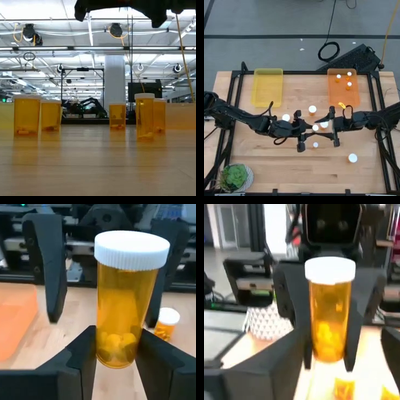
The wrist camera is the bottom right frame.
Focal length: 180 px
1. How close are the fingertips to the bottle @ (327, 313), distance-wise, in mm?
21
